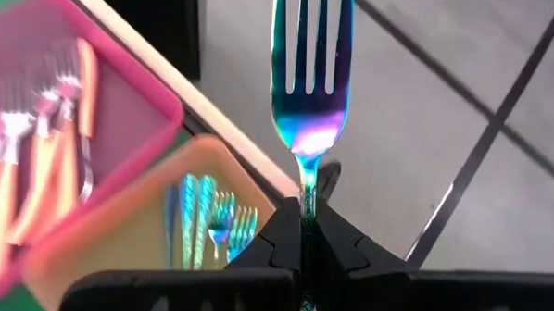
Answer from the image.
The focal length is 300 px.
[INFO] the spot at (x=78, y=96) depth (from camera): 0.32 meters.
[INFO] distant one of the spot at (x=338, y=208), the spot at (x=540, y=145): The spot at (x=540, y=145).
[INFO] the spot at (x=484, y=193)/the spot at (x=268, y=252) closer to camera: The spot at (x=268, y=252).
[INFO] the spot at (x=498, y=109) z distance from camera: 1.65 meters.
[INFO] camera depth of the spot at (x=327, y=268): 0.07 meters.
[INFO] Euclidean the spot at (x=338, y=208)–the spot at (x=78, y=96): 1.08 meters.
